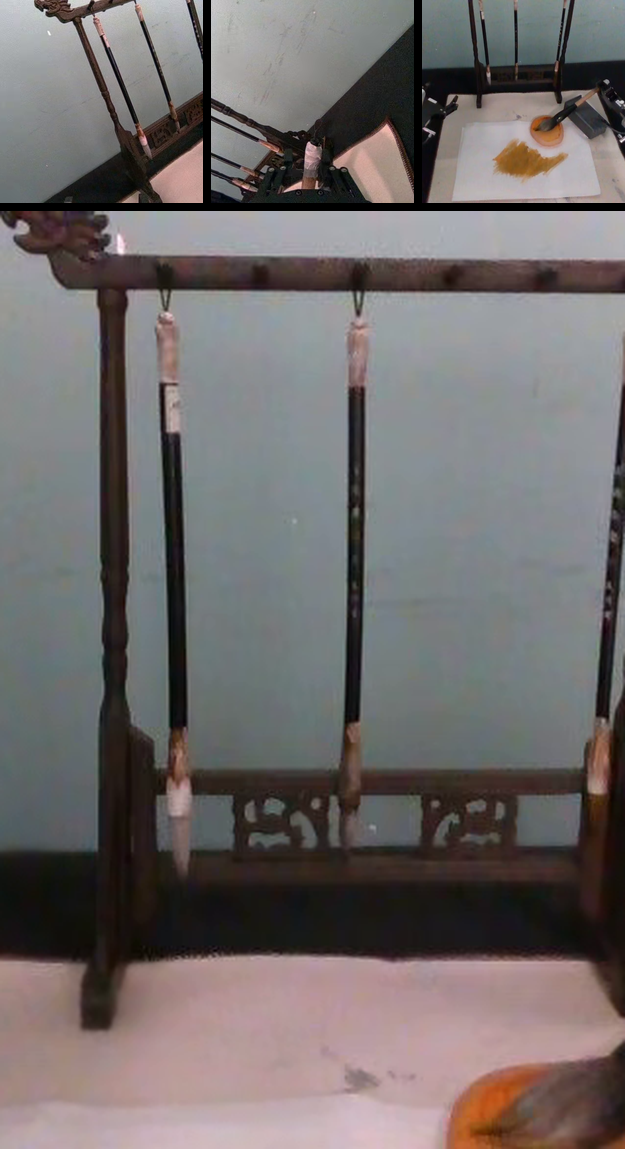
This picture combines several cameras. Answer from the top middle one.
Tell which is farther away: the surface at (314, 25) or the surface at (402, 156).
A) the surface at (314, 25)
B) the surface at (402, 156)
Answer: A
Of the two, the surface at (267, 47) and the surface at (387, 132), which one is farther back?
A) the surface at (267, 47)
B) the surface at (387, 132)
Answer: A
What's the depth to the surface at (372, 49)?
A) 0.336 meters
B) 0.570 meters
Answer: A
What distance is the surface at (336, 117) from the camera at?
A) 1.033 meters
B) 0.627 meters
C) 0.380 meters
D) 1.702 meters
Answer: C
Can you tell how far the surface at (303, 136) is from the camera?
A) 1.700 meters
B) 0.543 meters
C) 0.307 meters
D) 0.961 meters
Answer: C
